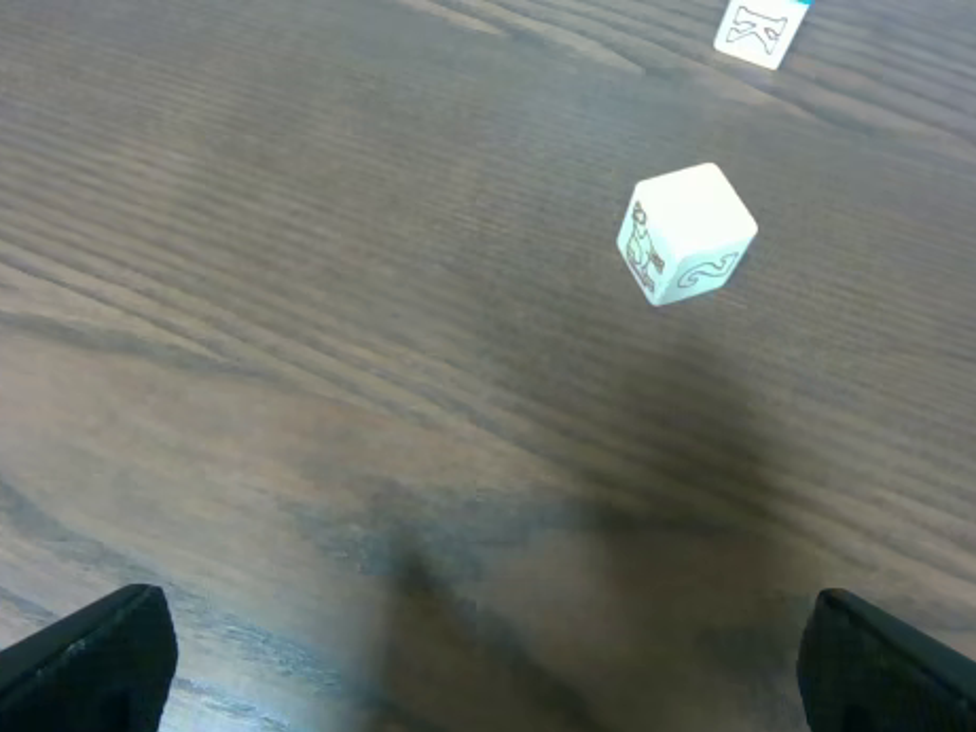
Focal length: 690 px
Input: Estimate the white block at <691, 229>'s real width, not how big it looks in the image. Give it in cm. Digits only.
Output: 3.9
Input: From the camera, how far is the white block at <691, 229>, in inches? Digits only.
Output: 8.2
